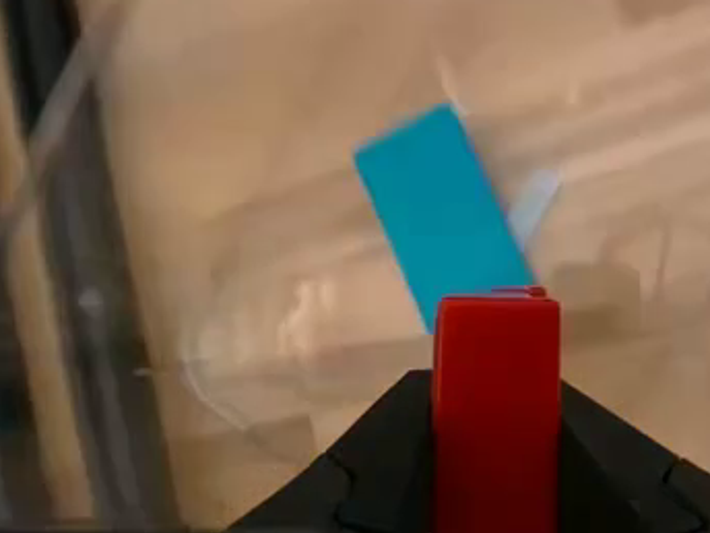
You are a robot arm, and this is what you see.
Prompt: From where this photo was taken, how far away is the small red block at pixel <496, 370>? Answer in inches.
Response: ~3.3 in

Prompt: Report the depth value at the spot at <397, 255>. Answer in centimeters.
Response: ~20.8 cm

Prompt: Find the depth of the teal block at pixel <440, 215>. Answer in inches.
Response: ~8.0 in

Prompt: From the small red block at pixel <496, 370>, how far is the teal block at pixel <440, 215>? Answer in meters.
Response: ~0.123 m

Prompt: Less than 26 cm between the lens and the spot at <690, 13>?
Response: Yes

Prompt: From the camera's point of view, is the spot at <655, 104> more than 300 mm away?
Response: No

